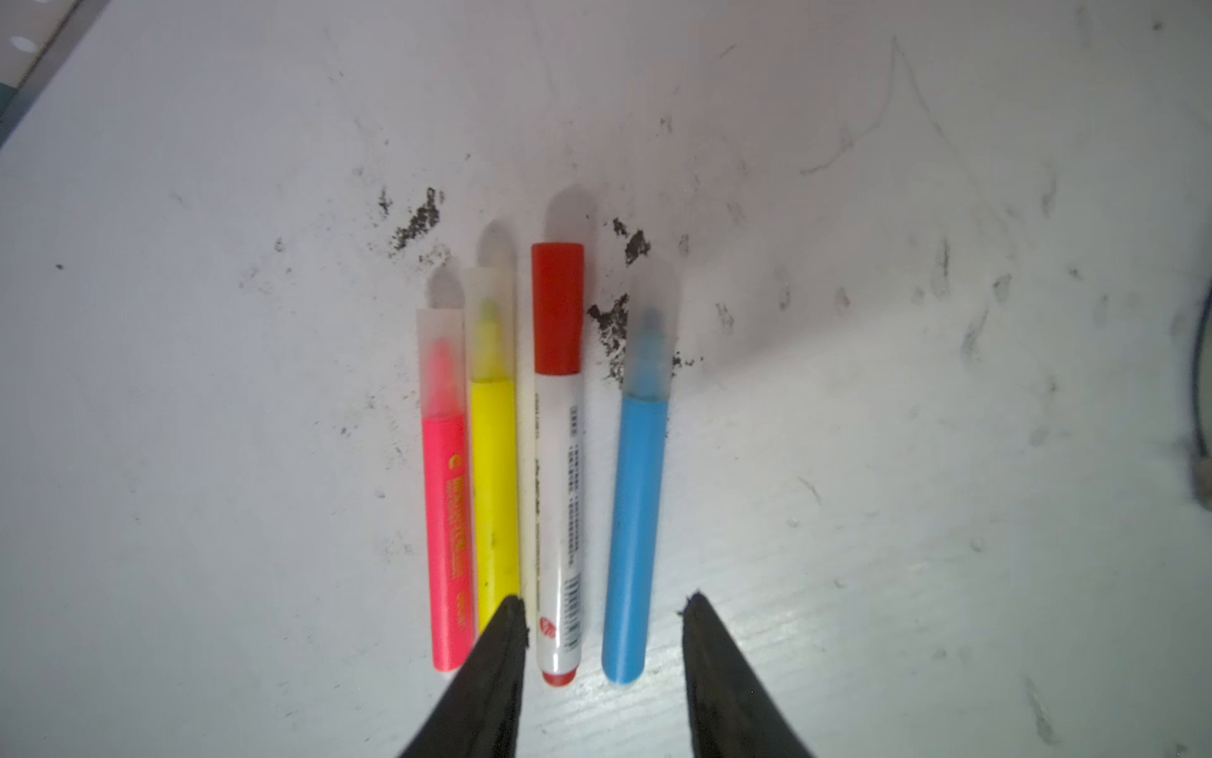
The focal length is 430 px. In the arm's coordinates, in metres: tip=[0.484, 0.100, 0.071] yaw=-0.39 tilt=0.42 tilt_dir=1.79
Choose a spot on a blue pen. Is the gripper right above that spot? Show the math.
Blue pen: pixel (654, 285)
Spot straight below the gripper: (639, 525)
Error right in the image ≈ 0.002 m
Error up in the image ≈ 0.072 m
Image right, in the arm's axes = (cos(yaw), sin(yaw)) = (cos(-0.39), sin(-0.39)) = (0.925, -0.380)
Image up, in the arm's axes = (-sin(yaw), cos(yaw)) = (0.380, 0.925)
Move = error right * image right + error up * image up = 0.002 * (0.925, -0.380) + 0.072 * (0.380, 0.925) = (0.029, 0.066) m
Goal = tip + move = (0.484, 0.100) + (0.029, 0.066) = (0.513, 0.166) m
Length of the move = sqrt(0.029^2 + 0.066^2) = 0.072 m
Lined up (within 0.02 m)? 0.072 >= 0.02, so no
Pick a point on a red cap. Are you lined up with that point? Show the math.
Red cap: pixel (557, 259)
Spot straight below the gripper: (639, 525)
Error right in the image ≈ -0.026 m
Error up in the image ≈ 0.078 m
Image right, in the arm's axes = (cos(yaw), sin(yaw)) = (cos(-0.39), sin(-0.39)) = (0.925, -0.380)
Image up, in the arm's axes = (-sin(yaw), cos(yaw)) = (0.380, 0.925)
Move = error right * image right + error up * image up = -0.026 * (0.925, -0.380) + 0.078 * (0.380, 0.925) = (0.006, 0.082) m
Goal = tip + move = (0.484, 0.100) + (0.006, 0.082) = (0.490, 0.182) m
Length of the move = sqrt(0.006^2 + 0.082^2) = 0.082 m
Lined up (within 0.02 m)? 0.082 >= 0.02, so no
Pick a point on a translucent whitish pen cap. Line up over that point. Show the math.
Translucent whitish pen cap: pixel (486, 280)
Spot straight below the gripper: (639, 525)
Error right in the image ≈ -0.053 m
Error up in the image ≈ 0.073 m
Image right, in the arm's axes = (cos(yaw), sin(yaw)) = (cos(-0.39), sin(-0.39)) = (0.925, -0.380)
Image up, in the arm's axes = (-sin(yaw), cos(yaw)) = (0.380, 0.925)
Move = error right * image right + error up * image up = -0.053 * (0.925, -0.380) + 0.073 * (0.380, 0.925) = (-0.021, 0.088) m
Goal = tip + move = (0.484, 0.100) + (-0.021, 0.088) = (0.463, 0.188) m
Length of the move = sqrt((-0.021)^2 + 0.088^2) = 0.090 m
Lined up already (within 0.02 m)? 0.090 >= 0.02, so no
